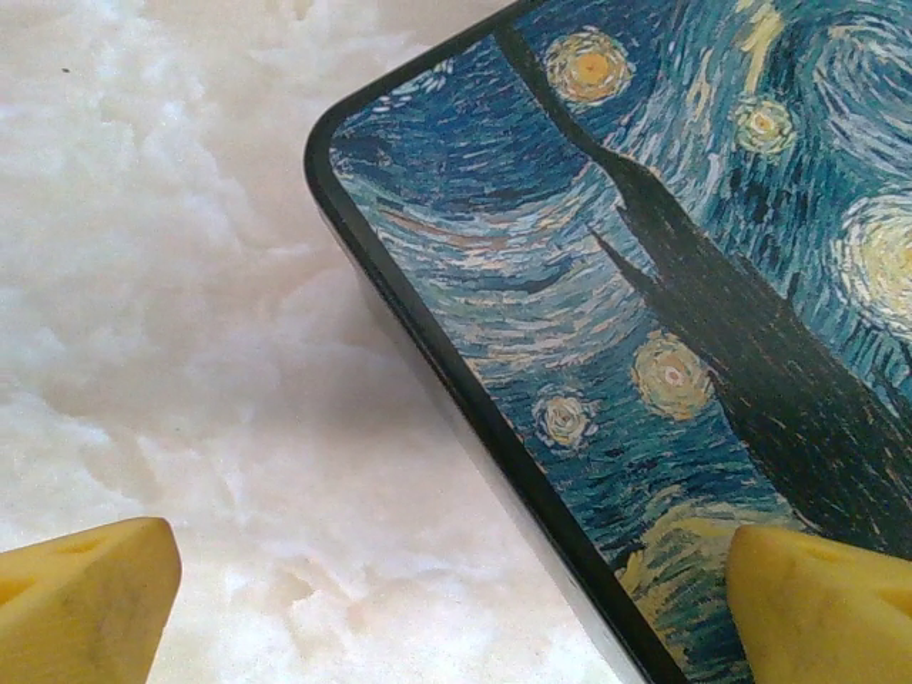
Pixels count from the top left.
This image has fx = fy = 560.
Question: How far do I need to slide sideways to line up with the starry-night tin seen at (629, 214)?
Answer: Right: 33mm

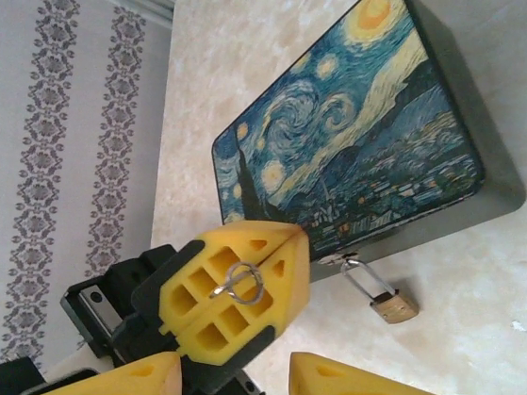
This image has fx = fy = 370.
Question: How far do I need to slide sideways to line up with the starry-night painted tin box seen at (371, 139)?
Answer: Right: 99mm

